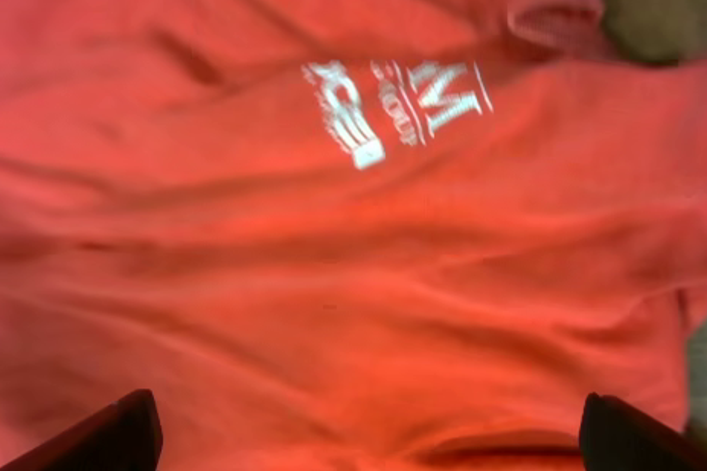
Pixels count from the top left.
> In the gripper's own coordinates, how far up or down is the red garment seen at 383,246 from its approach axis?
The up/down offset of the red garment seen at 383,246 from the tool axis, in gripper coordinates, is 1.5 inches down.
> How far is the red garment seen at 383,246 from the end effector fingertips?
The red garment seen at 383,246 is located 6.3 inches from the end effector's fingertips.
